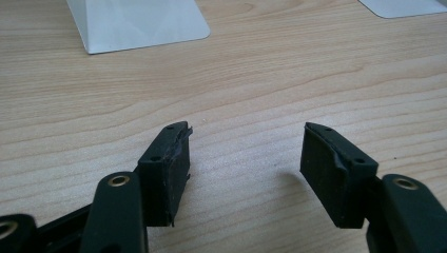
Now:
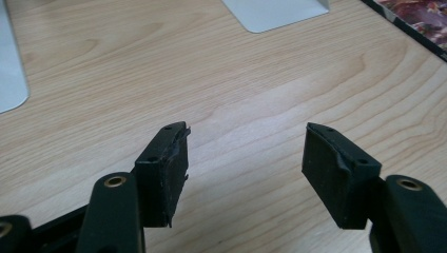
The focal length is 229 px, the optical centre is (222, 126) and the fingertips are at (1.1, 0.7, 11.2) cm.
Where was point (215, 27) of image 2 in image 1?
[348, 10]
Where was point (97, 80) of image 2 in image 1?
[260, 31]
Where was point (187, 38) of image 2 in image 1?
[326, 13]
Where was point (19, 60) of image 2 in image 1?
[198, 9]
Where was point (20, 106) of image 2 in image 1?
[206, 38]
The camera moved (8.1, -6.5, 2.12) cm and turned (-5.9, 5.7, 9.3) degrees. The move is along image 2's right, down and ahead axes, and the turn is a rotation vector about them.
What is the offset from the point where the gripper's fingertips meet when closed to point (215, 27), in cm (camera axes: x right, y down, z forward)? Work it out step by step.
Same point in image 1: (348, 10)
Lens distortion: small
Corrected for the turn = (348, 10) rotated by (5.9, -5.7, -9.3) degrees = (304, -33)
Shift in x = 304 - 215 = 89 px
Pixels from centre = 304 - 222 = 82 px
Depth = (focal length · move right - pixels from centre · move ahead) / shift = (229 · 8.1 - 82 · 2.12) / 89 = (1854.9 - 173.84) / 89 = 1681.06 / 89 = 18.9 cm
Right of the camera = (x - centre x) · depth / focal length = (215 - 222) · 18.9 / 229 = -0.6 cm
Down from the camera = (y - centre y) · depth / focal length = (27 - 126) · 18.9 / 229 = -8.2 cm
Offset = (right, down, depth) - fingertips = (-0.6, -8.2, 18.9) - (1.1, 0.7, 11.2) = (-1.7, -8.9, 7.7) cm
Would closing now pinch that exact spot? no
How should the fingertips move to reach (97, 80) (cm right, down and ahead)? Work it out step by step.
Same point in image 1: (260, 31)
Lens distortion: small
Corrected for the turn = (260, 31) rotated by (5.9, -5.7, -9.3) degrees = (220, 0)
Shift in x = 220 - 97 = 123 px
Pixels from centre = 220 - 222 = -2 px
Depth = (focal length · move right - pixels from centre · move ahead) / shift = (229 · 8.1 - (-2) · 2.12) / 123 = (1854.9 - (-4.24)) / 123 = 1859.14 / 123 = 15.1 cm
Right of the camera = (x - centre x) · depth / focal length = (97 - 222) · 15.1 / 229 = -8.2 cm
Down from the camera = (y - centre y) · depth / focal length = (80 - 126) · 15.1 / 229 = -3.0 cm
Offset = (right, down, depth) - fingertips = (-8.2, -3.0, 15.1) - (1.1, 0.7, 11.2) = (-9.3, -3.7, 3.9) cm
Would closing now pinch that exact spot? no
